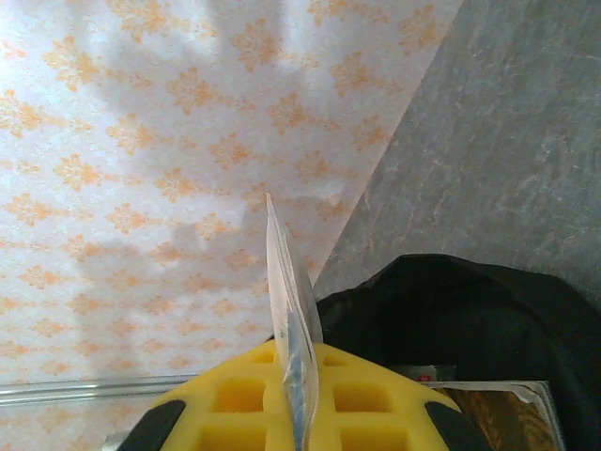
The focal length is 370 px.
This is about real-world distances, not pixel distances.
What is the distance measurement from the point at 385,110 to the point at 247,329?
0.544 m

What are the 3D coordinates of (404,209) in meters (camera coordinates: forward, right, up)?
(0.488, 0.133, 0.017)

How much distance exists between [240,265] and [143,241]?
0.170m

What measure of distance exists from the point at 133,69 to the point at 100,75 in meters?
0.037

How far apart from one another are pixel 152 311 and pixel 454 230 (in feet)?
1.851

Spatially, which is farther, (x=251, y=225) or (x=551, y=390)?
(x=251, y=225)

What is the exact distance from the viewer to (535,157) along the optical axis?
324mm

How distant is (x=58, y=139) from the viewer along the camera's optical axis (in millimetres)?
439

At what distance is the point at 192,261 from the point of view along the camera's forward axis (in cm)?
62.8

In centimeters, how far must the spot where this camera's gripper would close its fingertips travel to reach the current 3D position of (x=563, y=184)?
30.3

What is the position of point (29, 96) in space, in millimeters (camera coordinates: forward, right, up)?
(401, -303, 139)

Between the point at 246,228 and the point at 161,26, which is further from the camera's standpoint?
the point at 246,228

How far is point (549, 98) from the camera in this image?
0.317 m

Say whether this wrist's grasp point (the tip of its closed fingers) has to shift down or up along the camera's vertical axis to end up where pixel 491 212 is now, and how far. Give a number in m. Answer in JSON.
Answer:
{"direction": "up", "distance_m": 0.045}

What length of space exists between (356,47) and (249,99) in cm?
14.4

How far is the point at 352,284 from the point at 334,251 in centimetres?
8.6

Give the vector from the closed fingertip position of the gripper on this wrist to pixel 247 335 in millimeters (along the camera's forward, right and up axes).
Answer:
(729, -128, -219)

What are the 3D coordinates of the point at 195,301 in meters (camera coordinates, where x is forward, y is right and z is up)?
(0.702, -0.208, -0.151)

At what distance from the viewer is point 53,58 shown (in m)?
0.382

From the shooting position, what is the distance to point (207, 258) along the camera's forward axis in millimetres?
633

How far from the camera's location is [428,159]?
455 millimetres

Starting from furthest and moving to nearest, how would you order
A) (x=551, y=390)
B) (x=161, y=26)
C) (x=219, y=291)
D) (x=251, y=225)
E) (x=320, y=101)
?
(x=219, y=291) → (x=251, y=225) → (x=320, y=101) → (x=161, y=26) → (x=551, y=390)

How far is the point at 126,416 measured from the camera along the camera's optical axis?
803mm

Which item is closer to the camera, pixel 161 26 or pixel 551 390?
pixel 551 390

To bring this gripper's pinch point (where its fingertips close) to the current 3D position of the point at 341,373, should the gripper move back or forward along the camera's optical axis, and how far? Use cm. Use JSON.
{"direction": "back", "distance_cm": 2.0}

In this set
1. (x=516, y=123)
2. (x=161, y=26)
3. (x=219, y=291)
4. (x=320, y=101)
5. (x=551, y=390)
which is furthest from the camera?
(x=219, y=291)

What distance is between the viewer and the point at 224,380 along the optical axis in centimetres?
7.1
